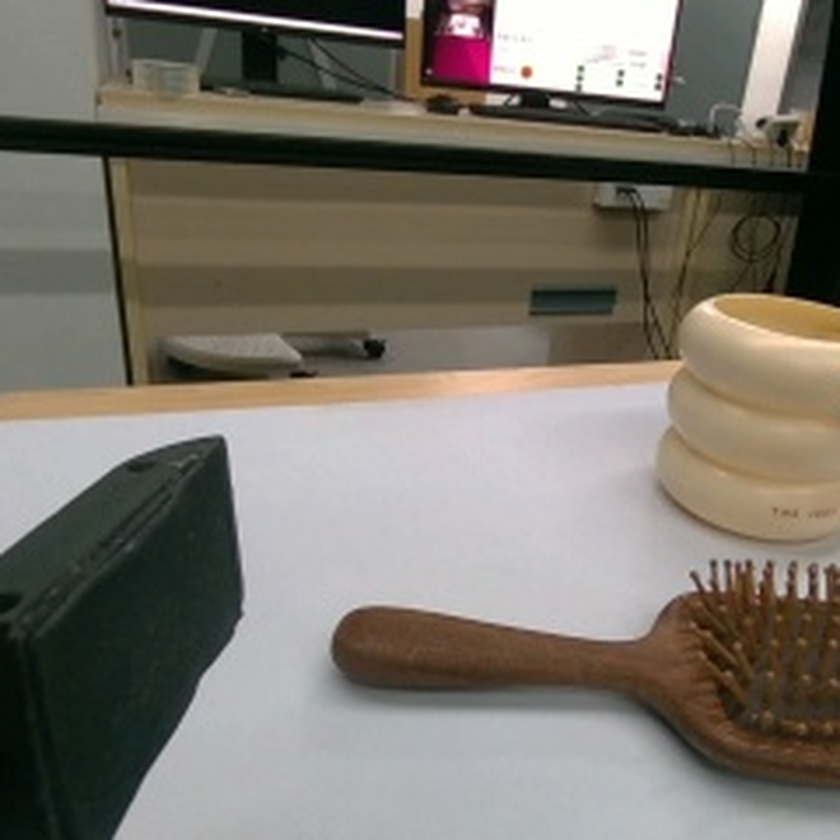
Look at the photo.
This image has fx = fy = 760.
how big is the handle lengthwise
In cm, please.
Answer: roughly 10.1 cm
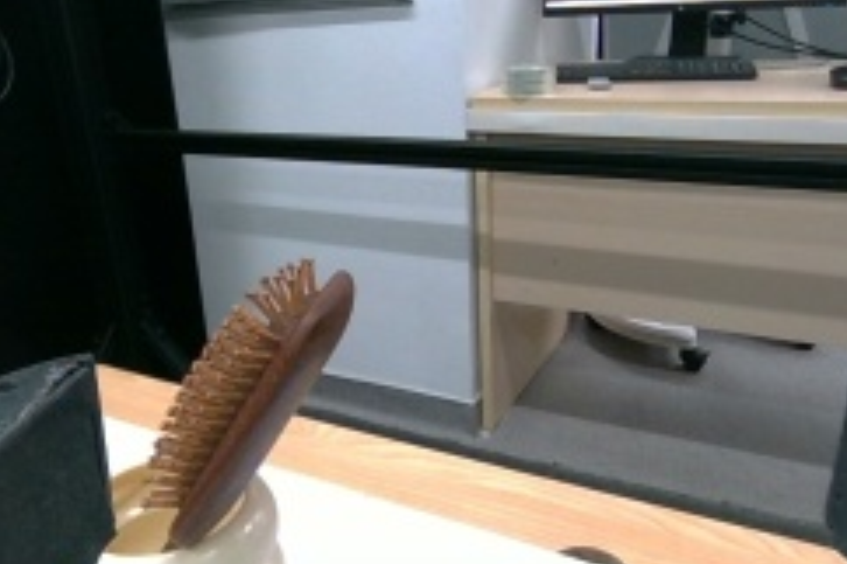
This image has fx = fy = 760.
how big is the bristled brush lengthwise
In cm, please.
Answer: roughly 10.9 cm
